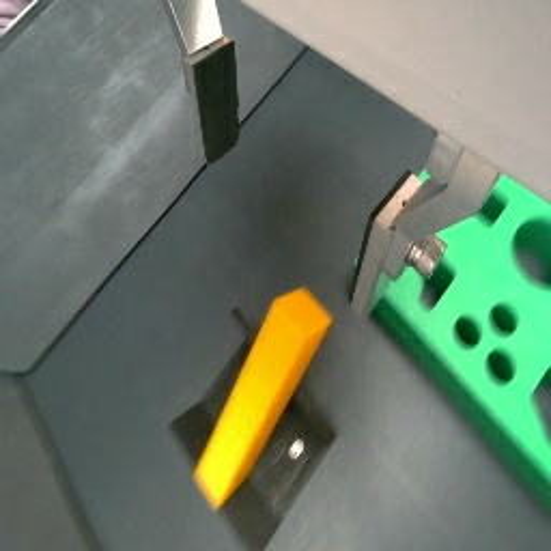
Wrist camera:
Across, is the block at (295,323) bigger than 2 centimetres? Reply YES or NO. YES
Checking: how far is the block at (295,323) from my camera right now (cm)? 23.2 centimetres
